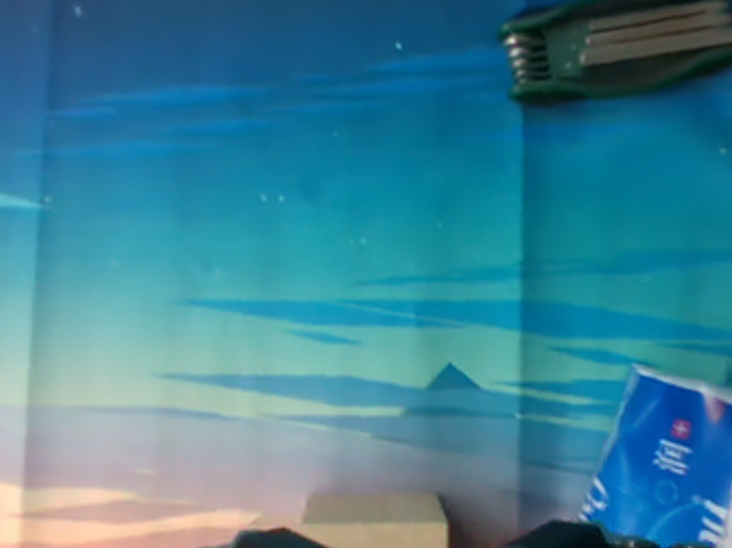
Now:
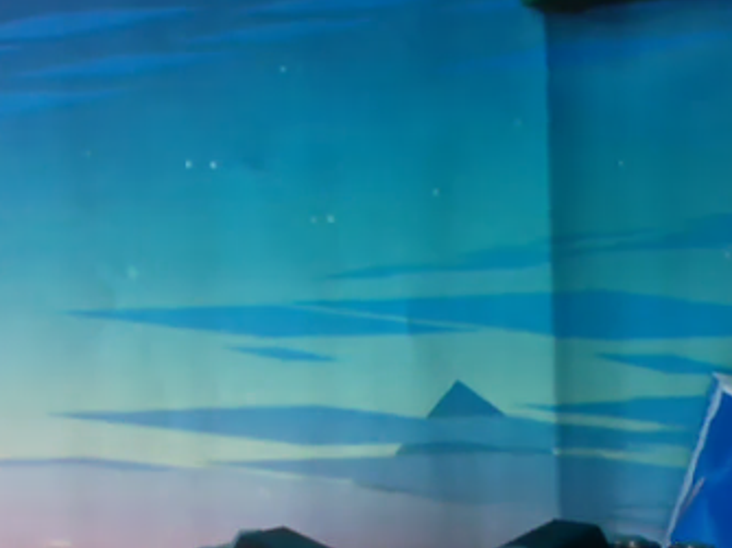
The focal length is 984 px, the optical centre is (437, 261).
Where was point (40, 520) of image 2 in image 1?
[134, 454]
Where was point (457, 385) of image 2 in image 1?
[449, 365]
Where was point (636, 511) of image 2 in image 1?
[574, 463]
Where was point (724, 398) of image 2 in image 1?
[638, 378]
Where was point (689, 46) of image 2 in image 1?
[621, 133]
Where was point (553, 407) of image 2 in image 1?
[518, 383]
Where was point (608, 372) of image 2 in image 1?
[558, 360]
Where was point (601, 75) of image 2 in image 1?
[560, 149]
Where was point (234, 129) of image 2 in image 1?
[297, 173]
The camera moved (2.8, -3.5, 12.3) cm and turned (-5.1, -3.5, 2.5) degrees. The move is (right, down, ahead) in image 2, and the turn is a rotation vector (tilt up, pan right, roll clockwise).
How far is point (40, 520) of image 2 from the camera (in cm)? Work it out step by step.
In image 1: (134, 454)
Lens distortion: small
With the camera's turn undone = (134, 454) rotated by (5.1, 3.5, -2.5) degrees = (209, 373)
Parallax in x = 209 − 40 = 169 px
Pixels from centre = 209 − 437 = -228 px
Depth = (focal length × move right − pixels from centre × move ahead) / parallax = (984 × 2.8 − (-228) × 12.3) / 169 = (2755.2 − (-2804.4)) / 169 = 5559.6 / 169 = 32.9 cm
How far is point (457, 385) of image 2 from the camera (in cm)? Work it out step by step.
In image 1: (449, 365)
Lens distortion: small
With the camera's turn undone = (449, 365) rotated by (5.1, 3.5, -2.5) degrees = (512, 275)
Parallax in y = 275 − 385 = -110 px
Pixels from centre = 275 − 261 = 14 px
Depth = (focal length × move down − pixels from centre × move ahead) / parallax = (984 × (-3.5) − 14 × 12.3) / (-110) = (-3444 − 172.2) / (-110) = -3616.2 / (-110) = 32.9 cm
